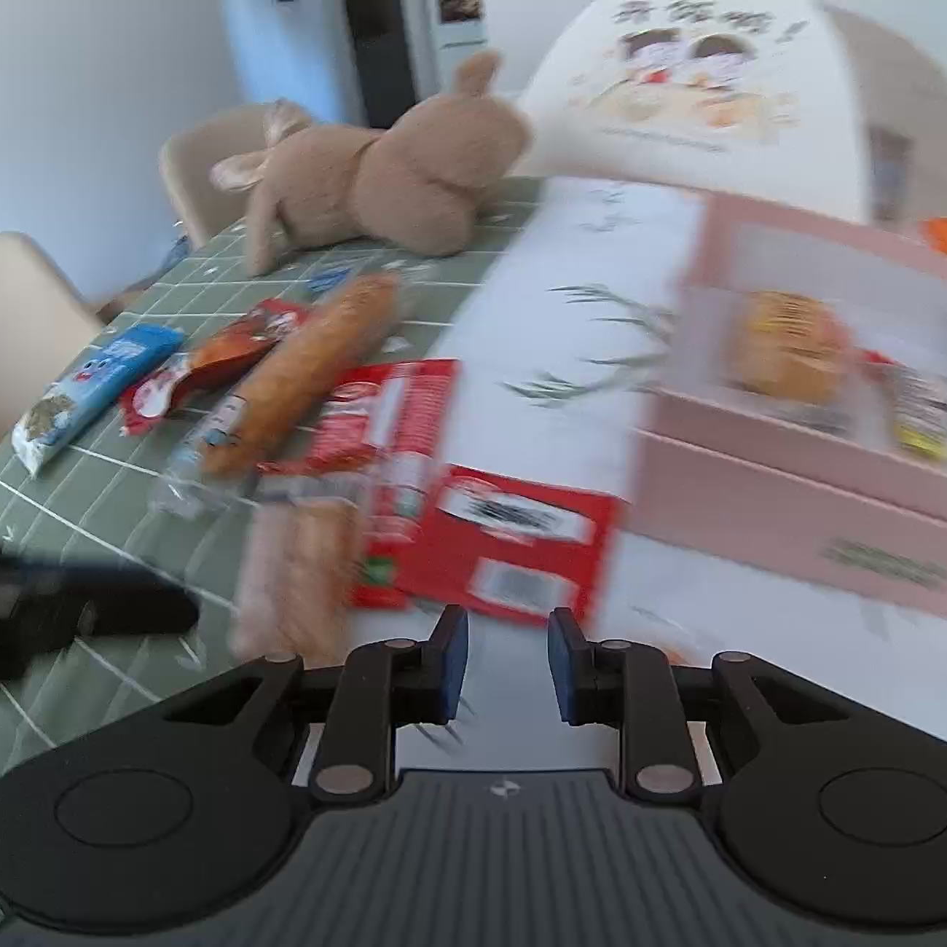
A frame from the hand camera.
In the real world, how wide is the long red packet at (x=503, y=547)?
Around 2.8 inches
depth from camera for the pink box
Around 5.7 inches
